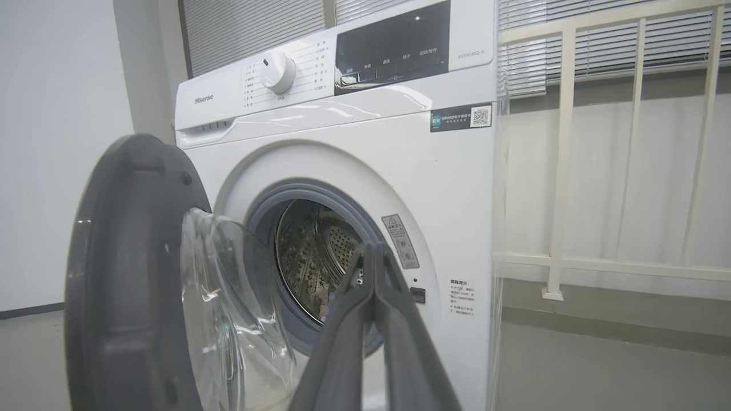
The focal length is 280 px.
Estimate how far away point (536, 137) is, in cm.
109.3
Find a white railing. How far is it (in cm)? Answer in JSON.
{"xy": [565, 170], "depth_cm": 101.6}
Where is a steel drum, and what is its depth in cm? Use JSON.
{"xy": [313, 257], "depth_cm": 87.7}
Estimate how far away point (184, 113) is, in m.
0.530
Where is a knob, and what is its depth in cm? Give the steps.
Position in the image: (278, 73)
Opposite edges: (267, 87), (287, 57)
Span in the image = √((287 − 267)² + (87 − 57)²) = 36 px
Real span ≈ 5.3 cm
Distance from the camera = focal length × real span ÷ span in the image = 280 × 5.3 ÷ 36 = 41.2 cm
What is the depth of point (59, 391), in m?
0.874
